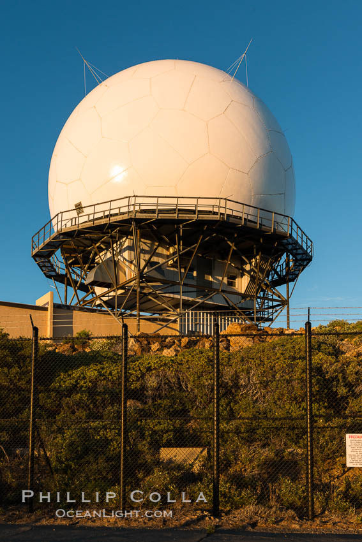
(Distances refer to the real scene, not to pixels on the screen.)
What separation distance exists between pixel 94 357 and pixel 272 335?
785 centimetres

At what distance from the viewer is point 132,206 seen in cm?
2753

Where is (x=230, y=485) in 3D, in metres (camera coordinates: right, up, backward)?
(0.99, -4.34, -11.14)

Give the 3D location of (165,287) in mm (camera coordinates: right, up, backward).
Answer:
(-841, -894, -30266)

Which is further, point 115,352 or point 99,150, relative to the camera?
point 99,150

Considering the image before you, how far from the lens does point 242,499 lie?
35.1ft

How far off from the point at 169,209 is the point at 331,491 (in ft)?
58.7

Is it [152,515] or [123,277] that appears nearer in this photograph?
[152,515]

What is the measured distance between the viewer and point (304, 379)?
557 inches

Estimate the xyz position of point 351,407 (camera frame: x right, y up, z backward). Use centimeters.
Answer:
(425, -340, -1375)

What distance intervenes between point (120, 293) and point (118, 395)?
16.5 meters

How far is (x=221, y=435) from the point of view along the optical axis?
42.3ft

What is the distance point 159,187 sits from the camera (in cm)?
2769

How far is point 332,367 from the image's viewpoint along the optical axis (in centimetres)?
1471

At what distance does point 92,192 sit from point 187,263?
260 inches

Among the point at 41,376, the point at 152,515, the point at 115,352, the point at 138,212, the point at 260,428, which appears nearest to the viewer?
the point at 152,515

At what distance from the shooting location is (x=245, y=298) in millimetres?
32781

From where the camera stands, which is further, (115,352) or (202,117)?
(202,117)

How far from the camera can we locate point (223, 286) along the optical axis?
31.8 metres

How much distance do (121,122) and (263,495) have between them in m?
22.0

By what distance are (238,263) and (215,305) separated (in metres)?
2.87

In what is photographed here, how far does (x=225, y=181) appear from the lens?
92.0ft

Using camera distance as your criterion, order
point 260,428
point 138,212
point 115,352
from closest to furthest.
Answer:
point 260,428 < point 115,352 < point 138,212
